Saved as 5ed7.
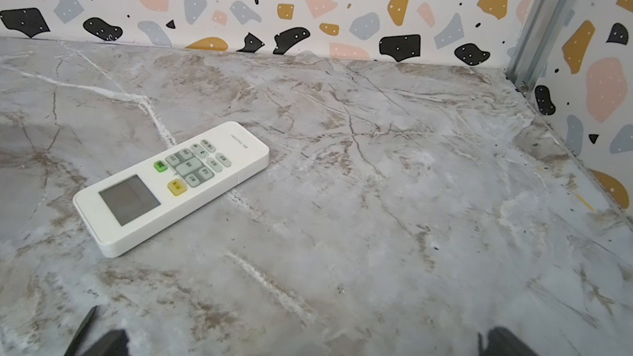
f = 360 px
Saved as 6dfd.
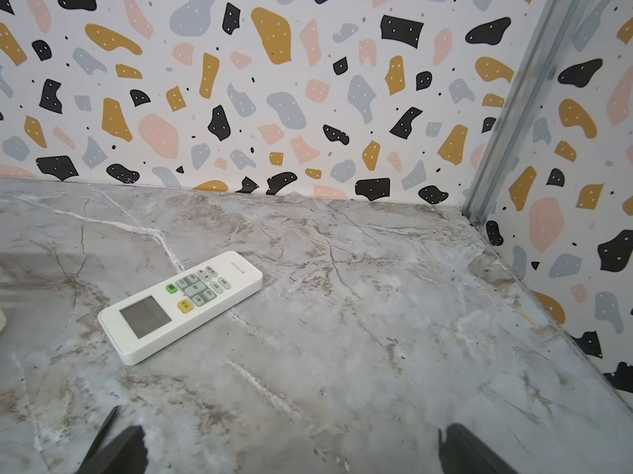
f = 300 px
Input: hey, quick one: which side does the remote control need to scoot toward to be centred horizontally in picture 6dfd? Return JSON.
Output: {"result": "right"}
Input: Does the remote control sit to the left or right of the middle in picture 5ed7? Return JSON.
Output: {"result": "left"}
